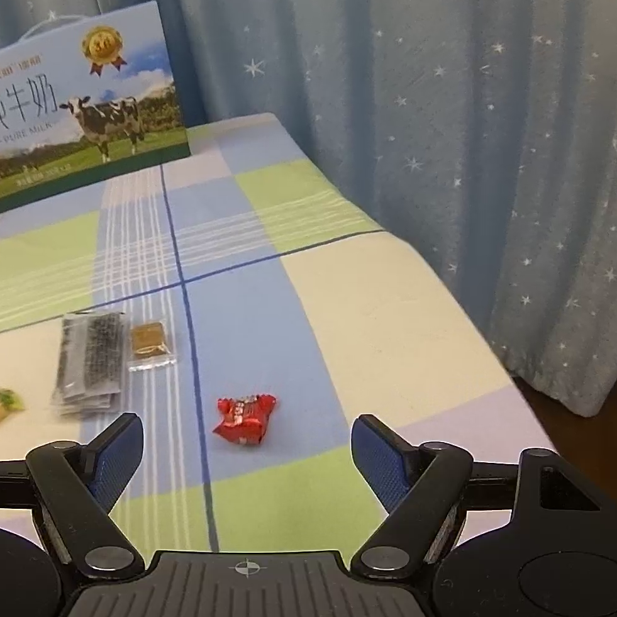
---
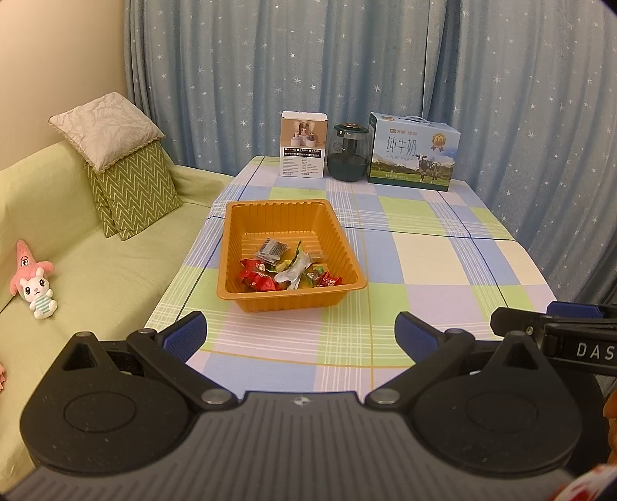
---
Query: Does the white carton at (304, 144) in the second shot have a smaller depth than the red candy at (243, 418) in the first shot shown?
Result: No
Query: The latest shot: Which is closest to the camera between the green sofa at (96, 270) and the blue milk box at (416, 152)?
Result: The blue milk box
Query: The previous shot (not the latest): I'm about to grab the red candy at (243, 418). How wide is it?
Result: 25 millimetres
